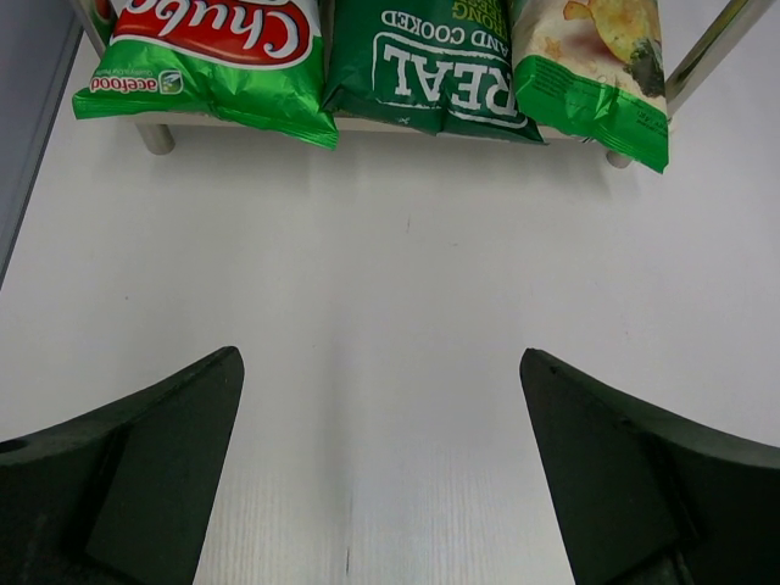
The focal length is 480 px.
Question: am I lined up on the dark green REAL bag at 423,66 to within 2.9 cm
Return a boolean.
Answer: false

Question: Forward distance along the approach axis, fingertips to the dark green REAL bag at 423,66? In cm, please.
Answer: 29

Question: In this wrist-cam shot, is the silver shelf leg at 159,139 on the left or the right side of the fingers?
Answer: left

